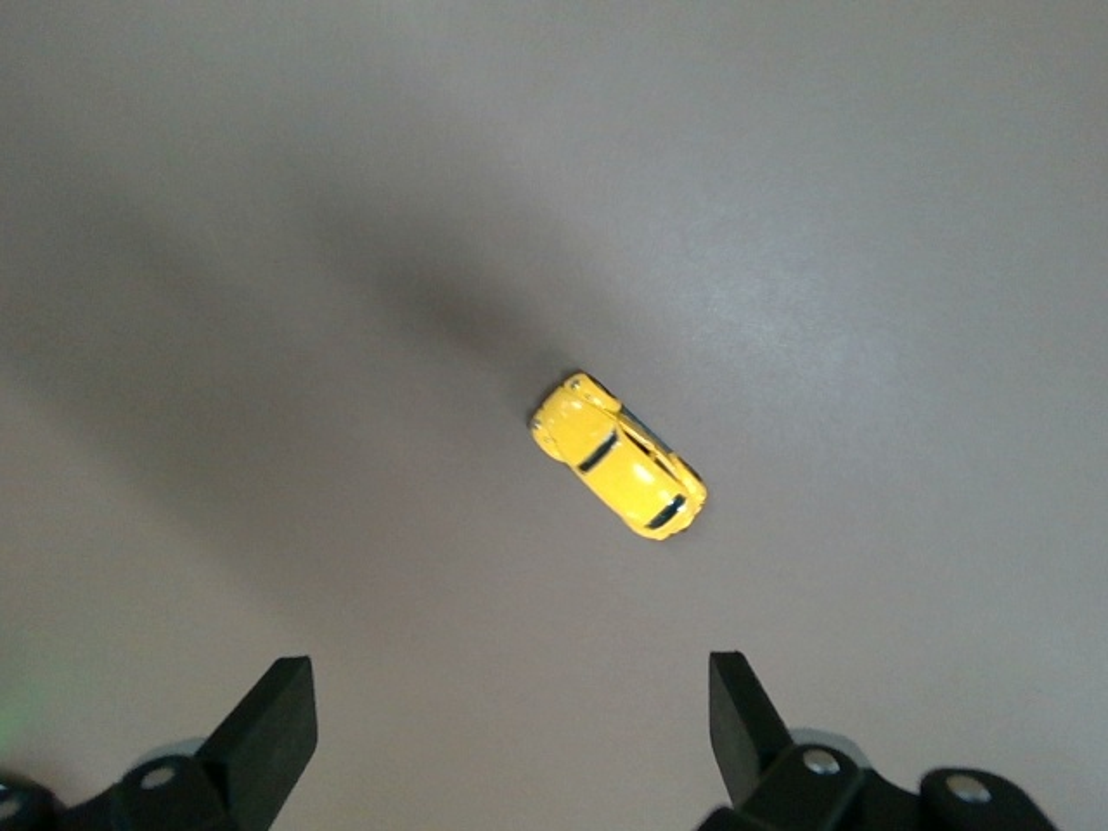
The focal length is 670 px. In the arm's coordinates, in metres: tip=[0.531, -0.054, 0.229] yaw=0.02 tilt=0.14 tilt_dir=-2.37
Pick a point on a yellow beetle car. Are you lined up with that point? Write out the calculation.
Yellow beetle car: at (582, 425)
Going straight down, the gripper lands at: (573, 450)
Error right in the image ~ 0.005 m
Error up in the image ~ 0.014 m
Image right, in the arm's axes = (cos(yaw), sin(yaw)) = (cos(0.02), sin(0.02)) = (1.000, 0.020)
Image up, in the arm's axes = (-sin(yaw), cos(yaw)) = (-0.020, 1.000)
Move = error right * image right + error up * image up = 0.005 * (1.000, 0.020) + 0.014 * (-0.020, 1.000) = (0.005, 0.014) m
Goal = tip + move = (0.531, -0.054) + (0.005, 0.014) = (0.536, -0.040) m
Distance to move = sqrt(0.005**2 + 0.014**2) = 0.015 m
Lined up (within 0.02 m)? 0.015 < 0.02, so yes
